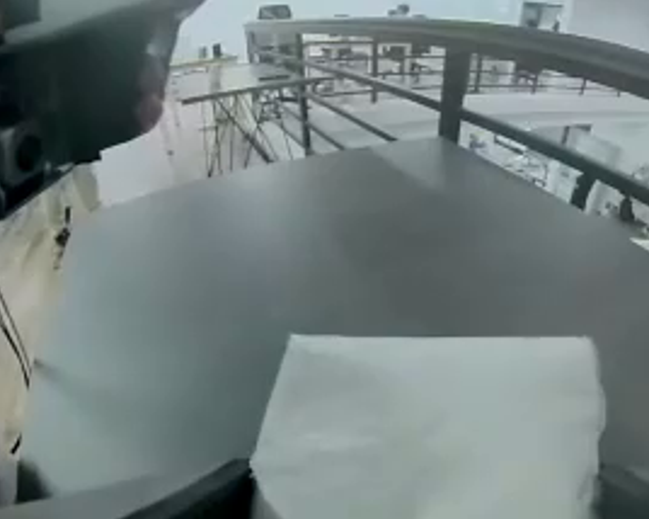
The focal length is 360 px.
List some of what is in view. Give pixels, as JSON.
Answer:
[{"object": "packet", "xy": [434, 495]}]

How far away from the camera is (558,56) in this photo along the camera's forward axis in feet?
1.98

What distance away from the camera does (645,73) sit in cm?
44.4

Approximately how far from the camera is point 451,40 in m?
0.88

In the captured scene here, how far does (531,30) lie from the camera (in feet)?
2.13

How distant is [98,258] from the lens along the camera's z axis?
21.73 inches

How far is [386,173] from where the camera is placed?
721mm

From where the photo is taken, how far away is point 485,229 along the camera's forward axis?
0.53 m

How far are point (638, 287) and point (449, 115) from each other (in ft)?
2.58

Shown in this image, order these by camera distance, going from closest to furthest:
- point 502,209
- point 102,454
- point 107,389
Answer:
point 102,454, point 107,389, point 502,209

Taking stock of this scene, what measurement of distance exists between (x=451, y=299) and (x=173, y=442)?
32.0cm

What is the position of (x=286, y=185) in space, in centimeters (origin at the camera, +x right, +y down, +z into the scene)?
(-7.1, -13.7, 69.9)

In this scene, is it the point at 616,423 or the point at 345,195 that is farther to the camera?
the point at 345,195

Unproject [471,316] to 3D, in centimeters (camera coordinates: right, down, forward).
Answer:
(16.0, 6.2, 37.9)

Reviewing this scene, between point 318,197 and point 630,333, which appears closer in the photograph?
point 630,333

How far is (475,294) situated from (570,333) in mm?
120

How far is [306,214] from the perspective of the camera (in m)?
0.60

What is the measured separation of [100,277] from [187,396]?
27.7 cm
